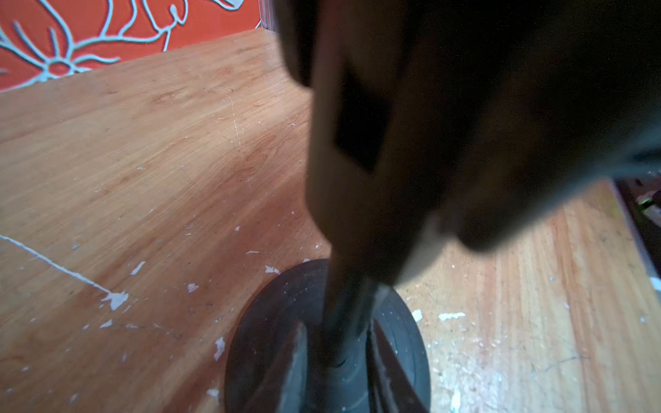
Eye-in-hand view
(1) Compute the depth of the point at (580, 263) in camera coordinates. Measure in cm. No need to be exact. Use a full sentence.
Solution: From where the picture was taken, the point at (580, 263) is about 20 centimetres away.
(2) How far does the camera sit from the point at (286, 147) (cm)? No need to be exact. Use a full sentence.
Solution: Relative to the camera, the point at (286, 147) sits at a depth of 27 centimetres.
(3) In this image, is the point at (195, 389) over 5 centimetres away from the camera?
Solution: yes
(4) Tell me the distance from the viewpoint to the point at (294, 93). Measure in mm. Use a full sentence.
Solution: In this image, the depth of the point at (294, 93) is roughly 370 millimetres.
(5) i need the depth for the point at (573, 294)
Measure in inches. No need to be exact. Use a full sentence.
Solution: The point at (573, 294) lies at roughly 7 inches from the camera.
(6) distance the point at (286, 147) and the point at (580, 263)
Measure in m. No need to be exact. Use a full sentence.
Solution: Going straight from the point at (286, 147) to the point at (580, 263) covers 0.30 metres.
